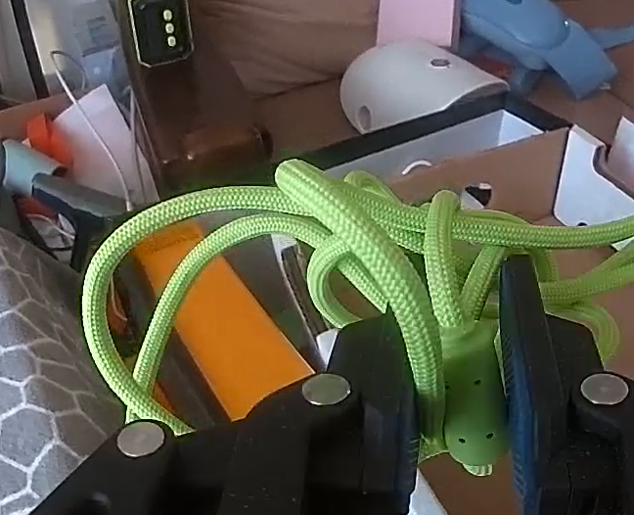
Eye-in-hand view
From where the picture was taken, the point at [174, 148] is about 49.3 cm away.
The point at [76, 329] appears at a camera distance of 40.9 cm.
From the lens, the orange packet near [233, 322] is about 25.1 cm away.
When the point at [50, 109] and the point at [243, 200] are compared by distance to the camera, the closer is the point at [243, 200].
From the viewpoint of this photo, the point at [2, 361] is 31.4 cm away.
